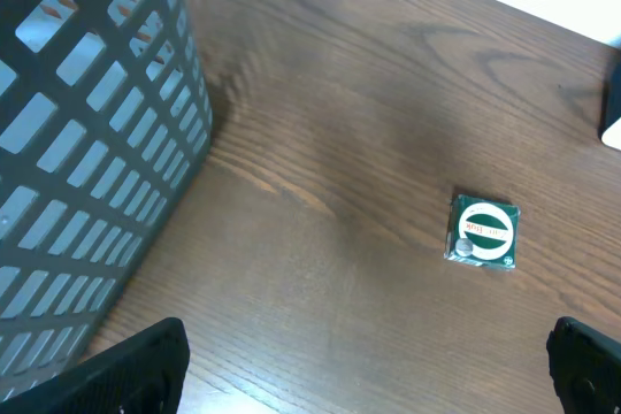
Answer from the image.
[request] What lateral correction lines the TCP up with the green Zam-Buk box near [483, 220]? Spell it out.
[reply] Twelve centimetres right.
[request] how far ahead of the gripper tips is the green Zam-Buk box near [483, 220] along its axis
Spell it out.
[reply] Twenty-five centimetres.
